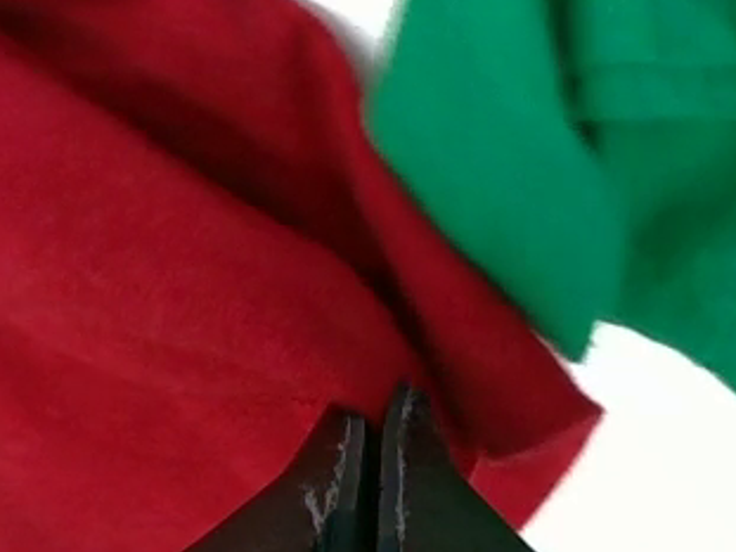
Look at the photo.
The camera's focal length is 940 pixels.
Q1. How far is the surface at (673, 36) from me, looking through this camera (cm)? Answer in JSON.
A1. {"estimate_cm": 13.9}

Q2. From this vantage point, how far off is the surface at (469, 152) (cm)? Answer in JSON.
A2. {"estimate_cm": 15.4}

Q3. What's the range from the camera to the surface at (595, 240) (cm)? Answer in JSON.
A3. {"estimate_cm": 15.6}

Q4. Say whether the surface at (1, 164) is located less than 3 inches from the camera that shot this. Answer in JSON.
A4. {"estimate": false}

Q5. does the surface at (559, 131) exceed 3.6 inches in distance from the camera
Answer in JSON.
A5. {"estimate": true}

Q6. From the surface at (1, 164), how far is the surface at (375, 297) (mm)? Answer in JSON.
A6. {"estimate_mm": 64}

